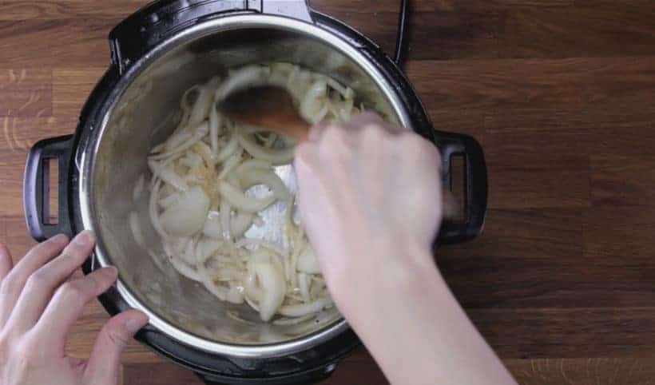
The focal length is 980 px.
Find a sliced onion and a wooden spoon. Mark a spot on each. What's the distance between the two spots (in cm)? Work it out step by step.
Sliced onion: pixel (269, 288), depth ≈ 71.4 cm
Wooden spoon: pixel (285, 121), depth ≈ 70.2 cm
Difference in the image plane ≈ 12.1 cm
Depth difference = 71.4 - 70.2 = 1.2 cm
Total distance = sqrt(difference in the image plane^2 + depth difference^2) = sqrt(12.1^2 + 1.2^2) = 12.2 cm
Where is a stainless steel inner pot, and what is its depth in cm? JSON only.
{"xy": [154, 125], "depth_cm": 71.8}
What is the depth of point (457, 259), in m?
0.755
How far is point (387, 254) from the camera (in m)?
0.516
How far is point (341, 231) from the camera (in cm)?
52.1
